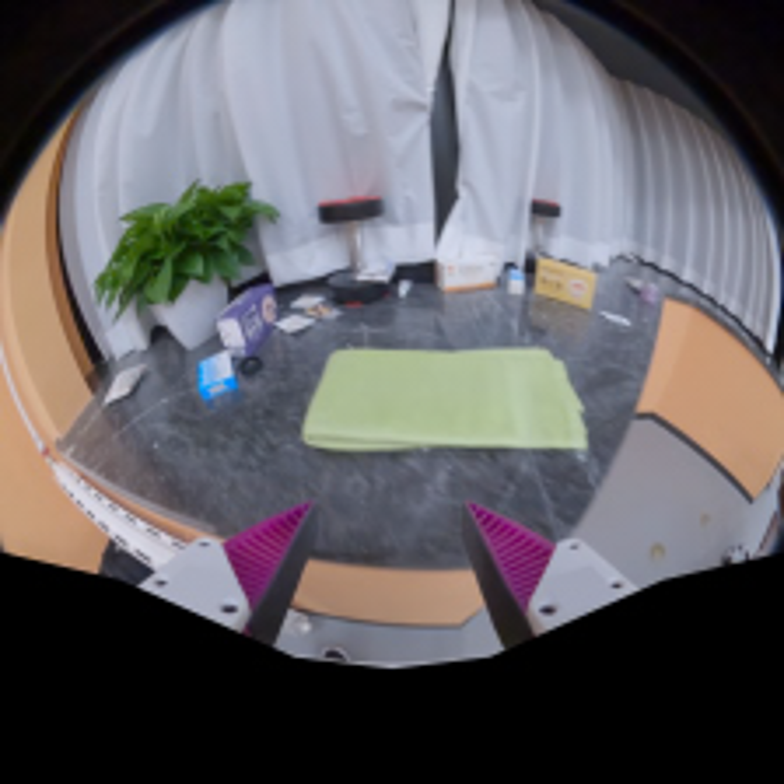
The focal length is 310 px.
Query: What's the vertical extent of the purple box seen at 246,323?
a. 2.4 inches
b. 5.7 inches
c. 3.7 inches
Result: c.
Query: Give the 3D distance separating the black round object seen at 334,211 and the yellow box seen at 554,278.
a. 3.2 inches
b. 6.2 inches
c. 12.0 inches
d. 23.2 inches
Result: d.
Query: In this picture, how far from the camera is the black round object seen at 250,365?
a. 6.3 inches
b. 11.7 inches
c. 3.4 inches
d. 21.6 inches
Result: d.
